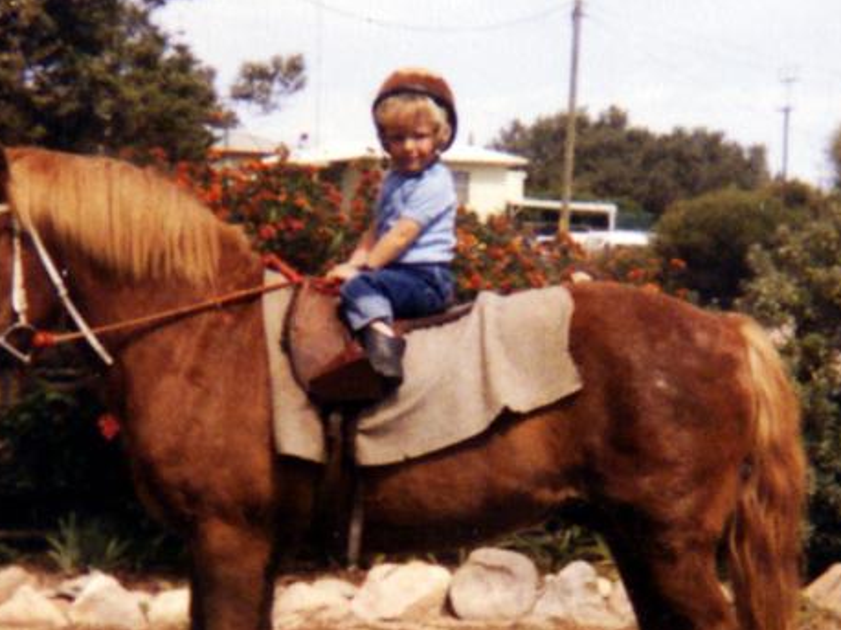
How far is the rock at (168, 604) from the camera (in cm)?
995.3
